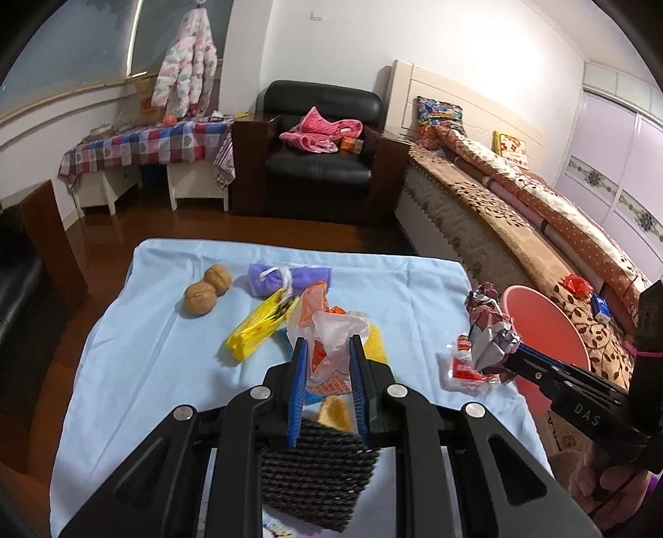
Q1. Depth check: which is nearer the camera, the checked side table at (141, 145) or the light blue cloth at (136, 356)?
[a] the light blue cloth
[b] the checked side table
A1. a

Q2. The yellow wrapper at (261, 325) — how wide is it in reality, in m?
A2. 0.031 meters

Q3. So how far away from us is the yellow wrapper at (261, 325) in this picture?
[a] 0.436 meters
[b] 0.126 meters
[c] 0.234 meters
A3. c

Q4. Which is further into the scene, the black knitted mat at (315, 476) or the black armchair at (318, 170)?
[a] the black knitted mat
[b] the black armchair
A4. b

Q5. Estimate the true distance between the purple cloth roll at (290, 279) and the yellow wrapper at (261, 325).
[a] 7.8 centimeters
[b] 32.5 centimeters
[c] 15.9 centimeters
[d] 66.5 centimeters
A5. a

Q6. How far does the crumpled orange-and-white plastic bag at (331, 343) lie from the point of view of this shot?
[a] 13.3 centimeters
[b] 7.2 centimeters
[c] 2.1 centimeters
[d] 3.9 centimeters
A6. a

